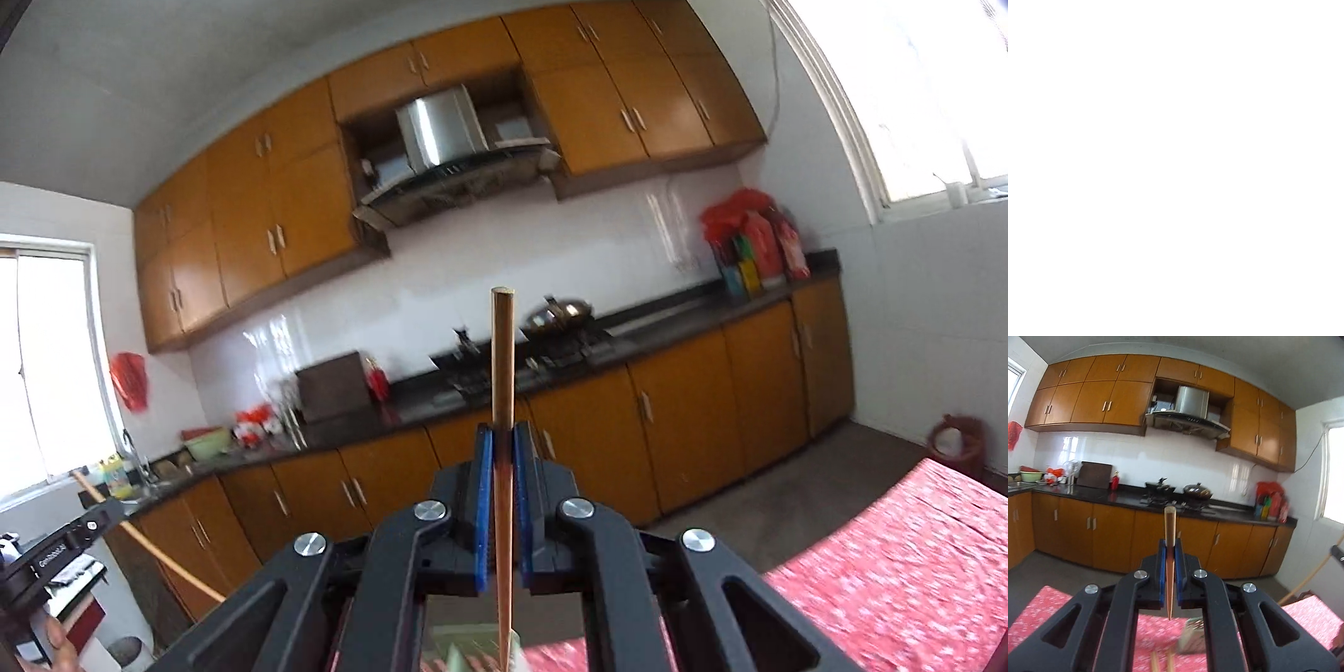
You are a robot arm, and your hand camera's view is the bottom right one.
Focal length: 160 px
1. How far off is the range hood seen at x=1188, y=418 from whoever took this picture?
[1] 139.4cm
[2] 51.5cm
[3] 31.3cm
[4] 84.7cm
[1] 139.4cm
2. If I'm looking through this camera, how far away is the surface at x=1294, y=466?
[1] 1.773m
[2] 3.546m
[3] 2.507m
[1] 1.773m
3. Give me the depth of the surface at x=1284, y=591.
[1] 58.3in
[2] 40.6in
[1] 58.3in
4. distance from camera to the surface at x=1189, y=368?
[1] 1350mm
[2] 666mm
[1] 1350mm
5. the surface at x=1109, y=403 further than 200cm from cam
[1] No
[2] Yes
[1] No
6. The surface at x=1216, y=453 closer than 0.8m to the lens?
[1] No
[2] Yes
[1] No
